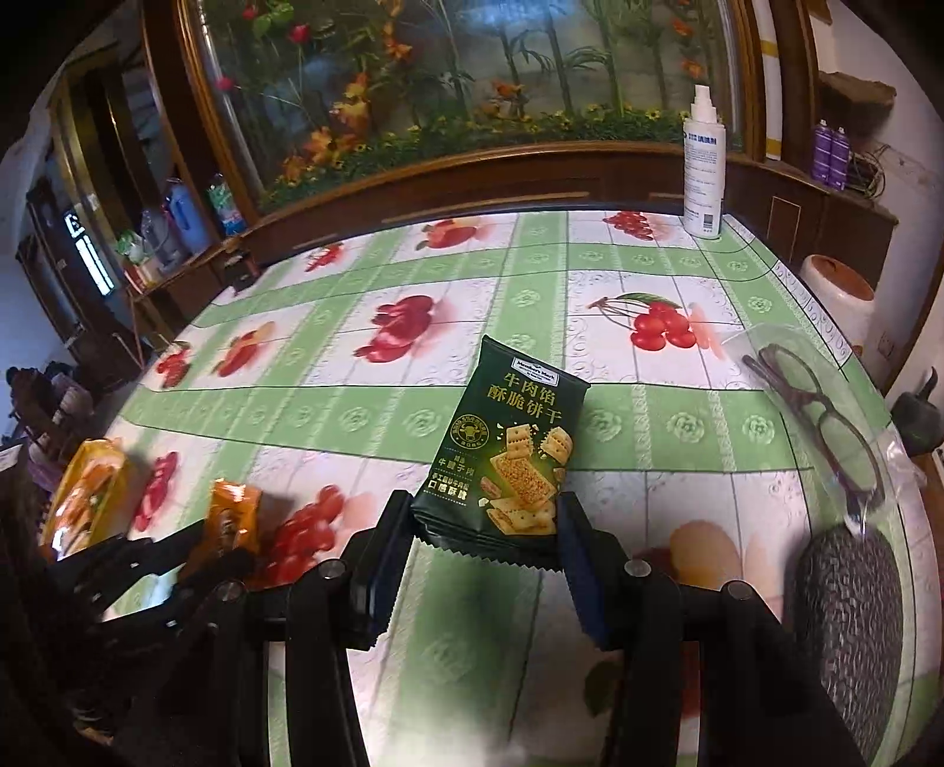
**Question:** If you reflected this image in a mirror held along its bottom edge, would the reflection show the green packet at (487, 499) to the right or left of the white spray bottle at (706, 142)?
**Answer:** Left.

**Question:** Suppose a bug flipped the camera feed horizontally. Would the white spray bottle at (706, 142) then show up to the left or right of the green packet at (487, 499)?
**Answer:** Left.

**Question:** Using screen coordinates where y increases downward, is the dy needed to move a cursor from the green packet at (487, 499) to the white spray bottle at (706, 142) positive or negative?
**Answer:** Negative.

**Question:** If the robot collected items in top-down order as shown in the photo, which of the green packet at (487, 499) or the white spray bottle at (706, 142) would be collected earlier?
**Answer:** The white spray bottle.

